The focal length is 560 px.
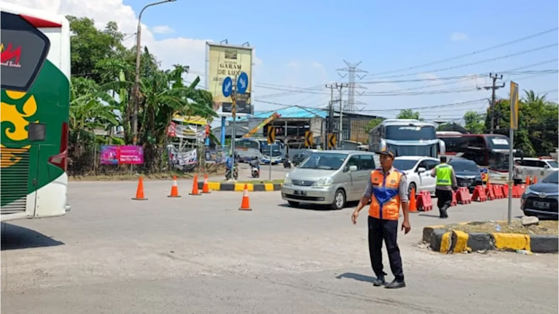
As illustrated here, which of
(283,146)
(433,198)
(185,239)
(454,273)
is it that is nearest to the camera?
(454,273)

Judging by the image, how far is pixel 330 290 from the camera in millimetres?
6969

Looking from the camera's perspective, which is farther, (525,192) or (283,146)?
(283,146)

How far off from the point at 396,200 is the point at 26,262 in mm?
5348

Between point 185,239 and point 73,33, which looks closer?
point 185,239

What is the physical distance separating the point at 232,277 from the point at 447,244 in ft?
14.0

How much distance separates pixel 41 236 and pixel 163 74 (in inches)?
869

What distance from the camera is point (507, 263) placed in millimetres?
9258

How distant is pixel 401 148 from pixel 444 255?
755 inches

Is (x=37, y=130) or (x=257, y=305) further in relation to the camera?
(x=37, y=130)

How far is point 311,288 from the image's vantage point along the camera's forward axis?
278 inches

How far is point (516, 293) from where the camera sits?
7137 mm

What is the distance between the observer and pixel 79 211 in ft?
48.8

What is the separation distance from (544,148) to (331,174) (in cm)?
5211

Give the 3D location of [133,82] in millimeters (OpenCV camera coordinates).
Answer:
(-7968, -4049, 30797)

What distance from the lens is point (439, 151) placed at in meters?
28.5

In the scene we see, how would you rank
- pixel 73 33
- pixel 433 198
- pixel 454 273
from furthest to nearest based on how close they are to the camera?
pixel 73 33
pixel 433 198
pixel 454 273

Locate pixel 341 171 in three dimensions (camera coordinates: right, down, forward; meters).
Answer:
(1.95, 0.47, 17.70)

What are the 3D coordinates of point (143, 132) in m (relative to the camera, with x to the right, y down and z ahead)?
(-7.75, -1.36, 32.06)

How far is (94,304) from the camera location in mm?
6043

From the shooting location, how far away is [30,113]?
8680 millimetres

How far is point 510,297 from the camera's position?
6.89 meters

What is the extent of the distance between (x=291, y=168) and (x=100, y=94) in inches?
1218
